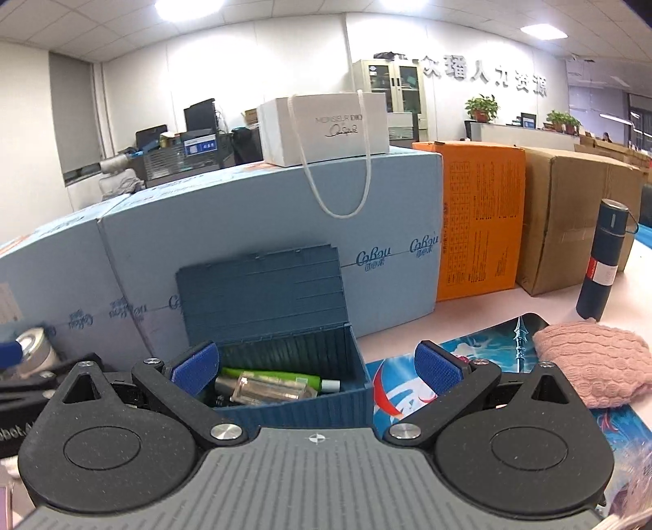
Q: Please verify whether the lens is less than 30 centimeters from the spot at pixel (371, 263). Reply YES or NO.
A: NO.
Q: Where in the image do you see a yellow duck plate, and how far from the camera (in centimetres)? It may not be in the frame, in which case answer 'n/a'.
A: n/a
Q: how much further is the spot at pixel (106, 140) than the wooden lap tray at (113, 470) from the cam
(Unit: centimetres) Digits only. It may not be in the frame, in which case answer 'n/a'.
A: n/a
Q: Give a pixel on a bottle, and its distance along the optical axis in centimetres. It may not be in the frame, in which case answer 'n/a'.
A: (265, 389), 33 centimeters
